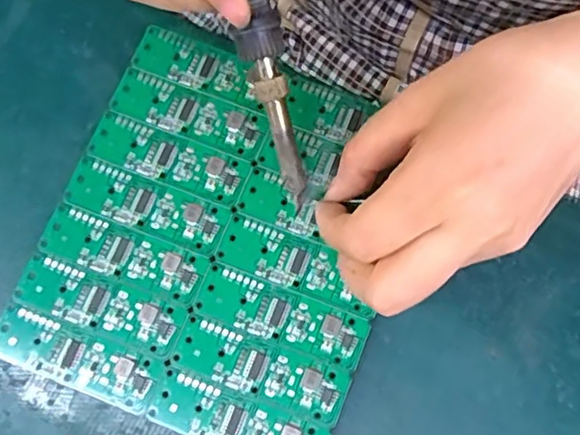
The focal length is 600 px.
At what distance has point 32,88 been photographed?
27.8 centimetres

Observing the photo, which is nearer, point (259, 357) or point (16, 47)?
point (259, 357)

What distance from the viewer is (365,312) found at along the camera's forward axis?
24.0 centimetres

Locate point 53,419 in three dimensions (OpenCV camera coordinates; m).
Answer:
(-0.093, 0.080, 0.252)

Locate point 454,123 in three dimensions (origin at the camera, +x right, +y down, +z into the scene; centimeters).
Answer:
(5.3, -3.0, 18.7)

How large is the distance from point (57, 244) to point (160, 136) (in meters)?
0.061

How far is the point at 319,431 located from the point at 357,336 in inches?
1.49

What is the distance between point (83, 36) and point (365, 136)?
0.147 metres

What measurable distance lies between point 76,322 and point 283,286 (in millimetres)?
82

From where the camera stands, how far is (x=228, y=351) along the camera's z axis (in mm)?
241

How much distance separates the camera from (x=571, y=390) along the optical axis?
0.240 m

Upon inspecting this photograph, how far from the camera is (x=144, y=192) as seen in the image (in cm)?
25.5

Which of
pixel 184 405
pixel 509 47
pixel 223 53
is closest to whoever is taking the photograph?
pixel 509 47

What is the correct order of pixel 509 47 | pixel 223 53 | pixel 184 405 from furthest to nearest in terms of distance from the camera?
pixel 223 53, pixel 184 405, pixel 509 47

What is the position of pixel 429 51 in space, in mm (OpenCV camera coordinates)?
(77, -91, 320)

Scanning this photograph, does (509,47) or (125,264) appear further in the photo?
(125,264)

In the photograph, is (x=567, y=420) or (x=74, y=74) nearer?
(x=567, y=420)

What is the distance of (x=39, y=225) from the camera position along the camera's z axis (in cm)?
26.7

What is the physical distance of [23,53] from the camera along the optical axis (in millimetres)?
281

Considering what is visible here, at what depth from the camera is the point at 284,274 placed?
0.805 ft

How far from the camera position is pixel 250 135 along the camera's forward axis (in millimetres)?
257

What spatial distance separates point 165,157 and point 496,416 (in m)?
0.171

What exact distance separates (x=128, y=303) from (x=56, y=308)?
28 mm
